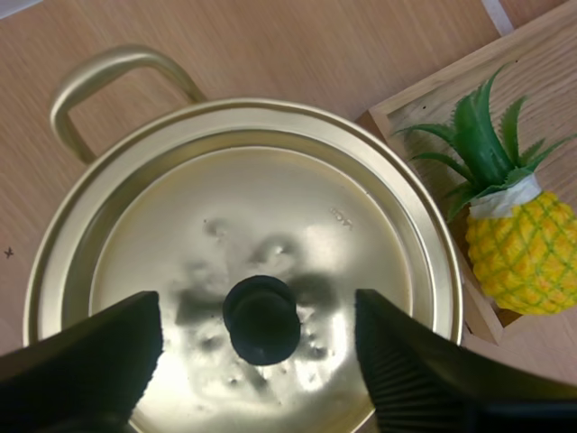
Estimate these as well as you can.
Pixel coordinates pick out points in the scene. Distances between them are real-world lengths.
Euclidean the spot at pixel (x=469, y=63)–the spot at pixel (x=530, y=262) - 4.8in
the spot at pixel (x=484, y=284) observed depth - 7.7in
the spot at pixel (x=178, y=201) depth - 5.6in
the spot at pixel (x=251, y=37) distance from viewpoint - 8.6in
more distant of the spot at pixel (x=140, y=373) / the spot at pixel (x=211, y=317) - The spot at pixel (x=211, y=317)
